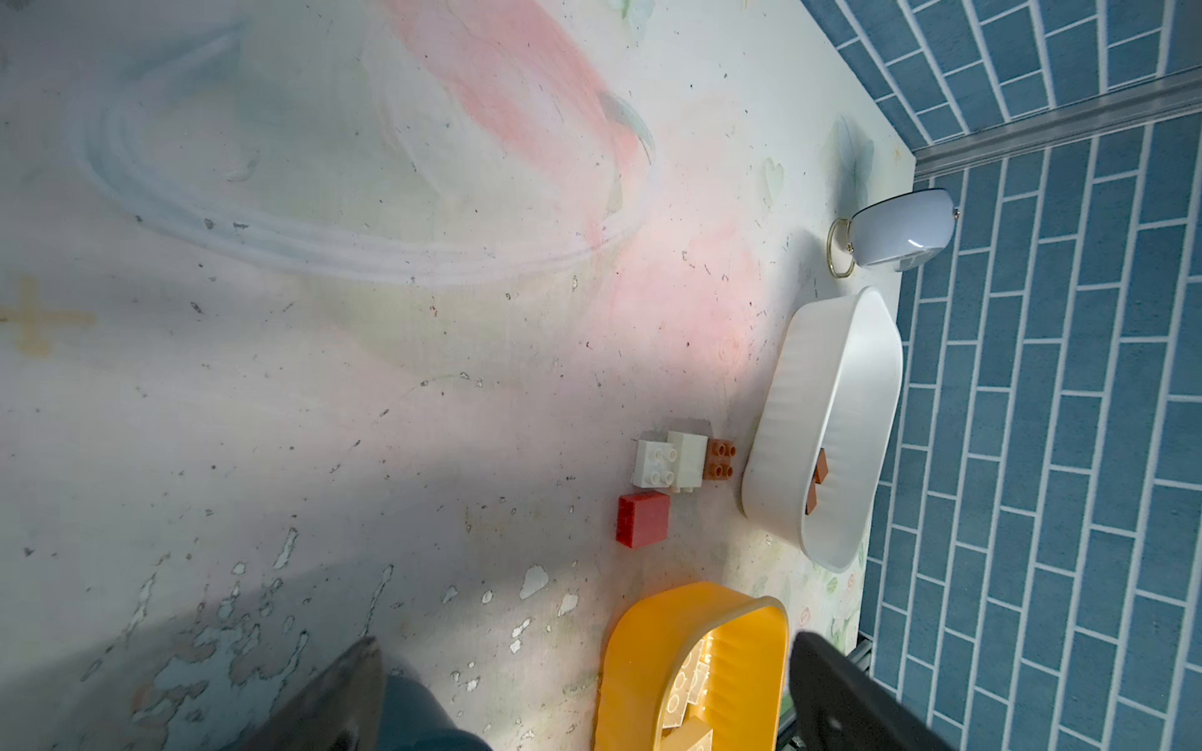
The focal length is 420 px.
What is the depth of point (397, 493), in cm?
20.7
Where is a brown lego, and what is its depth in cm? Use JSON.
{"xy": [720, 452], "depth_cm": 34.4}
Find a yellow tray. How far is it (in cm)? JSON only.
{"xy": [670, 621], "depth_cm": 28.8}
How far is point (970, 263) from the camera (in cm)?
63.5
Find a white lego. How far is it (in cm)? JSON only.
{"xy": [657, 455], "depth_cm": 30.5}
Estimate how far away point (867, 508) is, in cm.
45.2
